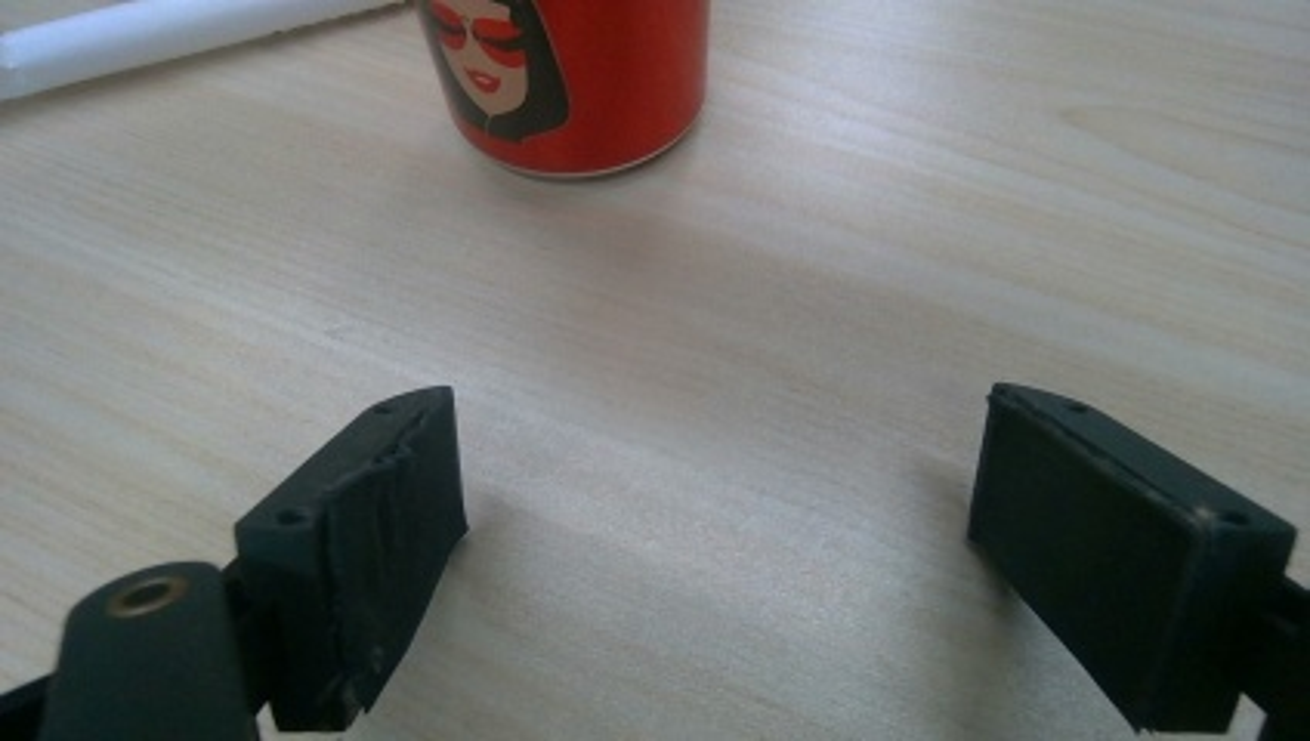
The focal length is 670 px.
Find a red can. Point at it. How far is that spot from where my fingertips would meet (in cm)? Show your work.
Where the fingertips would meet: pixel (707, 409), depth: about 11.2 cm
Red can: pixel (570, 75), depth: about 11.7 cm
Forward = object depth - fingertip depth = 11.7 - 11.2 = 0.5 cm
Right of the fingertips: about -2.4 cm
Down from the fingertips: about -5.8 cm
Total distance = sqrt(forward^2 + right^2 + down^2) = sqrt(0.5^2 + (-2.4)^2 + (-5.8)^2) = 6.3 cm
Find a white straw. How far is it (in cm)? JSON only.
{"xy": [112, 38], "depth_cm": 15.7}
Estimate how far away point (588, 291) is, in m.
0.13
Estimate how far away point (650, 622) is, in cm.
9.9
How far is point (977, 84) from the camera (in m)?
0.16
